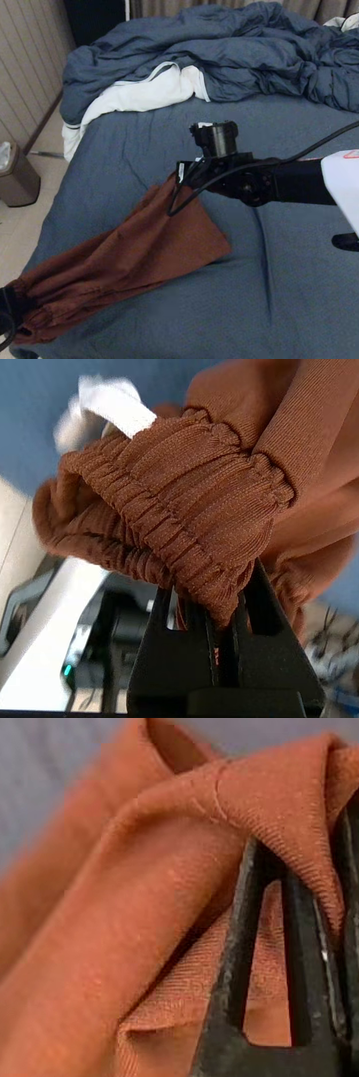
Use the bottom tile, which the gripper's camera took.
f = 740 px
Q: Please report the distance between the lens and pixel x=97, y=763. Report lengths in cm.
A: About 24.3 centimeters.
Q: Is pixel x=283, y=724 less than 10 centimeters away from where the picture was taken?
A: No
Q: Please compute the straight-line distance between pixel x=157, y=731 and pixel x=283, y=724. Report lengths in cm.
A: Estimated: 4.2 centimeters.
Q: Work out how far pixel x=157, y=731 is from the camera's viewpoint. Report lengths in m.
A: I'd estimate 0.237 meters.
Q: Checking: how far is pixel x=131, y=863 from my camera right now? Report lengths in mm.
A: It's about 195 millimeters away.
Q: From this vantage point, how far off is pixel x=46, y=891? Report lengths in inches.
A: Roughly 9.3 inches from the viewpoint.
